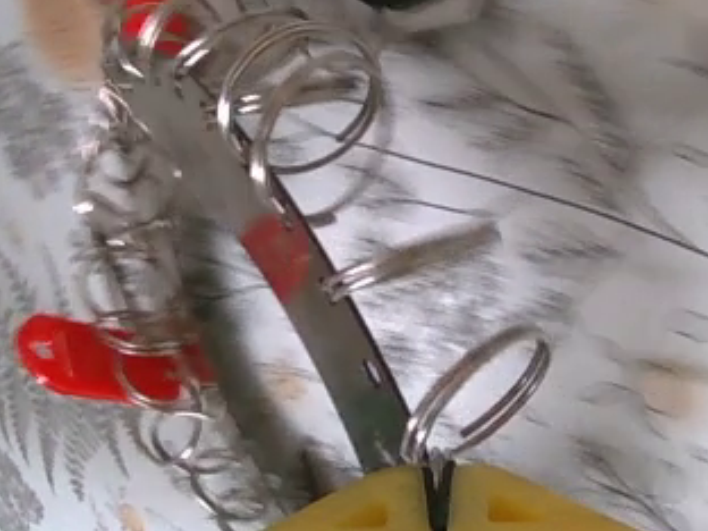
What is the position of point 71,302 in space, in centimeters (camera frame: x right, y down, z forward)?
(-8.5, 1.1, 27.9)

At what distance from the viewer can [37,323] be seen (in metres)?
0.21

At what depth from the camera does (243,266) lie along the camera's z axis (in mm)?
207

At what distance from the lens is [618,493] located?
151 millimetres

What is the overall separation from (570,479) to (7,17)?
19.4cm

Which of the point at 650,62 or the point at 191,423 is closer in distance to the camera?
the point at 650,62

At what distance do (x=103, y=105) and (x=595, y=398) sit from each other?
14.2 cm

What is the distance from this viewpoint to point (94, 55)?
222 mm

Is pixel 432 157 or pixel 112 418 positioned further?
pixel 112 418

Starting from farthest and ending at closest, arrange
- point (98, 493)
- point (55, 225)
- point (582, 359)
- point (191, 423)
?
point (98, 493), point (55, 225), point (191, 423), point (582, 359)

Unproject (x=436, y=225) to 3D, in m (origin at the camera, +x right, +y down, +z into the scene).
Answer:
(0.015, -0.007, 0.159)

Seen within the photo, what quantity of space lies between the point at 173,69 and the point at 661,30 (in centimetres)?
8.2

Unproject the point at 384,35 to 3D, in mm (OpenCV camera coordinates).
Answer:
(5, -40, 152)

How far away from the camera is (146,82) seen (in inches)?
6.26

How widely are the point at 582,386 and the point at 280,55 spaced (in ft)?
0.25

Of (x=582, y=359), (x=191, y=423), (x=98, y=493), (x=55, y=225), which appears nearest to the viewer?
(x=582, y=359)

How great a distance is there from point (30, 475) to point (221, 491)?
14.0 cm

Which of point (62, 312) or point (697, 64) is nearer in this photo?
point (697, 64)

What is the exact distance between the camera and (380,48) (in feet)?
0.50

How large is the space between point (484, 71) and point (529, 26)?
0.01 meters

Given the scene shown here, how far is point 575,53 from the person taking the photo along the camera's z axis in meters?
0.13

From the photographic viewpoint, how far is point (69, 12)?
0.22 m

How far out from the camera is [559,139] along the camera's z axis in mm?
134
